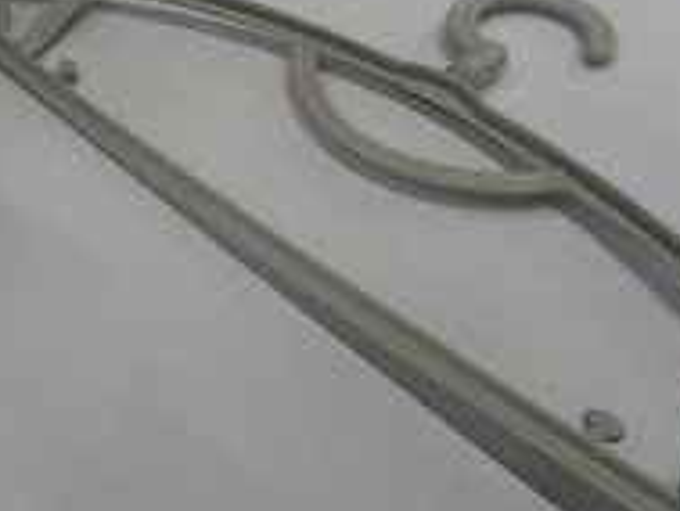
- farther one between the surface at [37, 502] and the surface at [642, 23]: the surface at [642, 23]
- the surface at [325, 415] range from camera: 20.7 cm
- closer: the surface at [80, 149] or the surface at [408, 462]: the surface at [408, 462]
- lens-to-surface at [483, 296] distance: 23.9 cm
